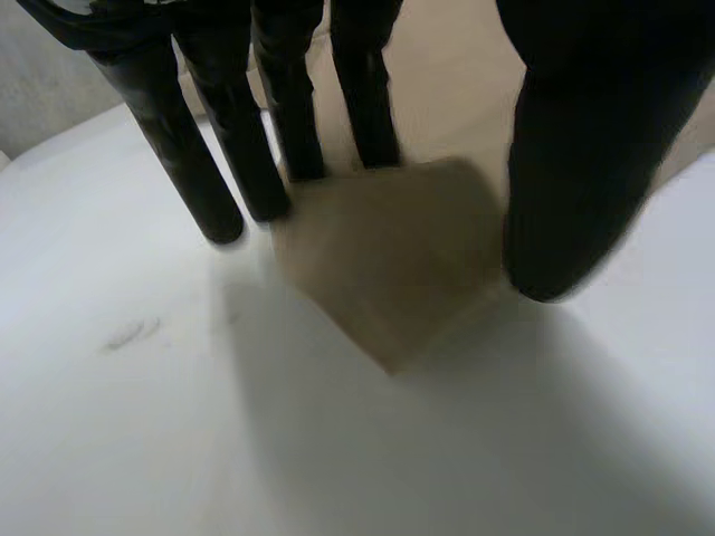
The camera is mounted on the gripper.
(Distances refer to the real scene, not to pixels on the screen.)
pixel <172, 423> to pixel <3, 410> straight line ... 0.092 m
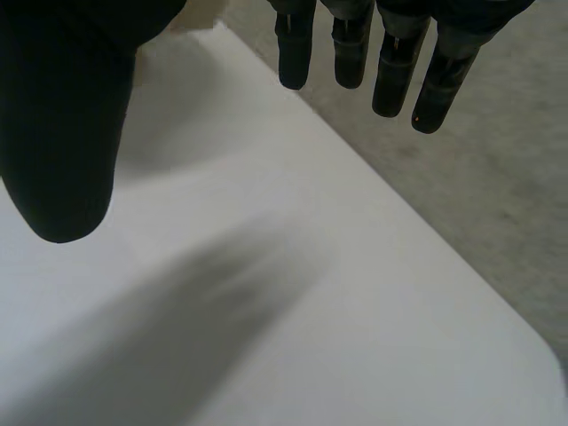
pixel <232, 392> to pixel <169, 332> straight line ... 0.061 m
